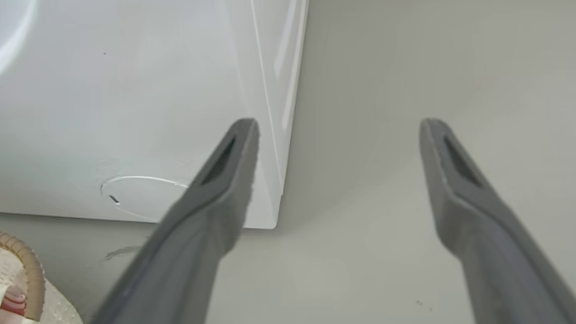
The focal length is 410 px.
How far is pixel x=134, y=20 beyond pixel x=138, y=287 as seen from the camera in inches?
6.6
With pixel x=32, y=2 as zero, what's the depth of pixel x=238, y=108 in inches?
2.5
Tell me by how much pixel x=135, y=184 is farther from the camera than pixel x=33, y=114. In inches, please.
3.3
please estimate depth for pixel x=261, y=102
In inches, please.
13.1
